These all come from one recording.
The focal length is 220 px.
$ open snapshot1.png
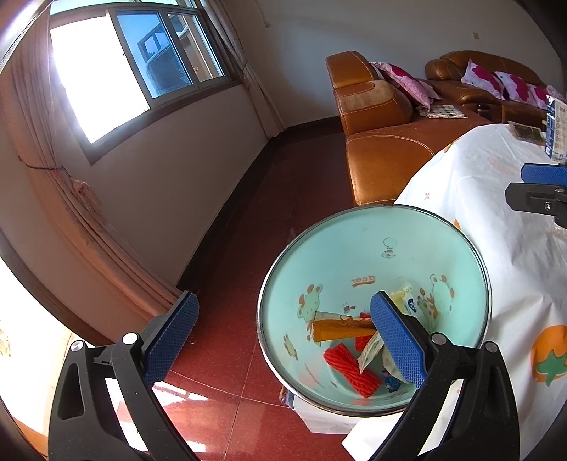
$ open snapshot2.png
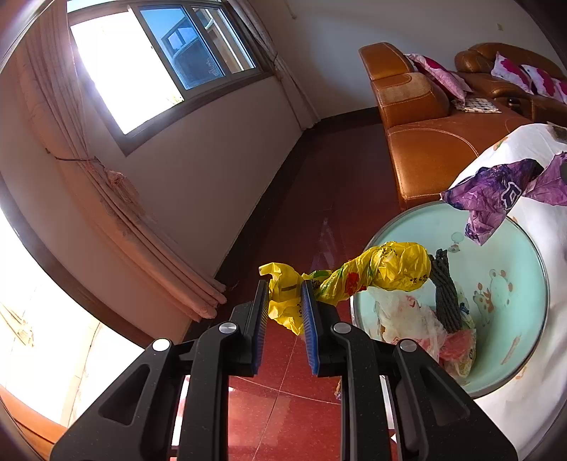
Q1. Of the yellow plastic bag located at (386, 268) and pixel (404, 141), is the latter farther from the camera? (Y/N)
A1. Y.

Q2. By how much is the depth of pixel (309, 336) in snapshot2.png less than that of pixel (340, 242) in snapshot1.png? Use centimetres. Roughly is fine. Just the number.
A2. 19

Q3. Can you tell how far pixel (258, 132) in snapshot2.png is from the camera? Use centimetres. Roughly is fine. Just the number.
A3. 158

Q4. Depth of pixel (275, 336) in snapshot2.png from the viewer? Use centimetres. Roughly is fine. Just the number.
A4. 84

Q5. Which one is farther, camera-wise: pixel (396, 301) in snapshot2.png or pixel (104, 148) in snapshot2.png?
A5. pixel (104, 148) in snapshot2.png

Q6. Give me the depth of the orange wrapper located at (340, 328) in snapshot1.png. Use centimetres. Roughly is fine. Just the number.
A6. 29

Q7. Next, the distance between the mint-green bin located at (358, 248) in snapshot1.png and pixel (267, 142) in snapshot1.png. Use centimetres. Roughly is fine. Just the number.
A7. 231

